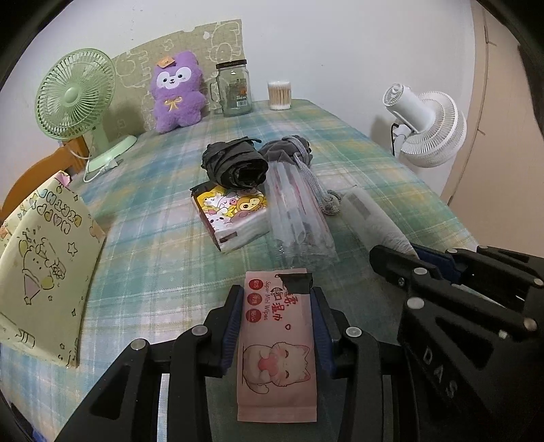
Guess how far the surface at <100, 238> is from the lens. Answer in centimeters. Round it. Leave out the unit.
17
Report the depth value at the surface at <241, 399>. Answer in centimeters. Round it. Leave out the unit.
8
Give me the depth of the surface at <243, 100>. Answer in centimeters. Round it. Leave out the unit.
40
depth from camera for the surface at <370, 406>
Answer in centimeters. Round it. Leave out the unit.
4
Give me the depth of the surface at <154, 313>. Answer in centimeters. Round it. Leave out the unit.
12
Estimate the distance from the camera to the surface at <271, 71>. Answer in centimeters. Round it. Leave out the unit.
45
What's the z-distance of the surface at <156, 94> from the camera, in centimeters? Round it. Leave out the unit.
36
what's the real distance the surface at <154, 313> to the surface at <370, 406>
Answer in centimeters. Round it. Leave out the unit.
14
